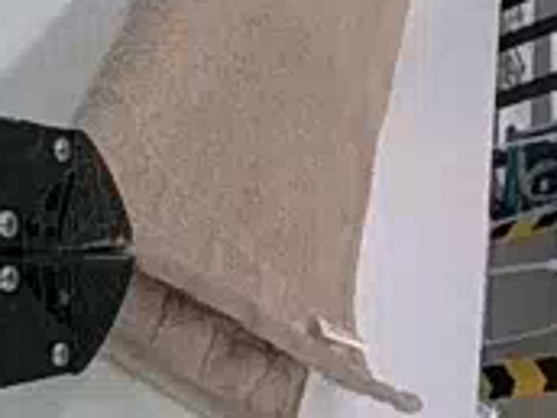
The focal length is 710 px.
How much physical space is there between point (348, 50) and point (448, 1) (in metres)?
0.237

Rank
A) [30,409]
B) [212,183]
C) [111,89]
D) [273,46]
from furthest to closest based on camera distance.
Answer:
1. [273,46]
2. [212,183]
3. [111,89]
4. [30,409]

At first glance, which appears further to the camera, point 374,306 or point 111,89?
point 374,306

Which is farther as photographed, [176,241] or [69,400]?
[176,241]

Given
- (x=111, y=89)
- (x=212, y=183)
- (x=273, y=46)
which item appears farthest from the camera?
(x=273, y=46)

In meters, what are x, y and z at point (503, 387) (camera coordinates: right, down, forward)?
(0.750, 0.593, 2.244)

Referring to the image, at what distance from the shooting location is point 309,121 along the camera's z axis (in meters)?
0.373

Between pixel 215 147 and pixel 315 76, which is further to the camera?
pixel 315 76

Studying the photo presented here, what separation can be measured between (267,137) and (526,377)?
2.108m

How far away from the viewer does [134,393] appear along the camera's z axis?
0.248 meters

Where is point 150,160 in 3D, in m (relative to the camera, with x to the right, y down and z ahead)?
(-0.047, -0.018, 0.274)

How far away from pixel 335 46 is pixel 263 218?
14.3 centimetres

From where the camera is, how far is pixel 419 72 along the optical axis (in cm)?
52.7

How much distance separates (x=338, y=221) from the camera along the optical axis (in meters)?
0.371

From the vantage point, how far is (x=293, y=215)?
0.341 m

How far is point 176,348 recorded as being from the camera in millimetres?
260

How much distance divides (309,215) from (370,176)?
3.06 inches

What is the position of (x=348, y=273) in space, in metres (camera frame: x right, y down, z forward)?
(0.037, 0.034, 0.369)

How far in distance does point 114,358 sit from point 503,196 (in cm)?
267.2

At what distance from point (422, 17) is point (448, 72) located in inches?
2.00

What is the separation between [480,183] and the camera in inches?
22.66

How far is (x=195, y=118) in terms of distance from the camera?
30.1cm

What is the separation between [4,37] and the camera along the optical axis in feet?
0.808
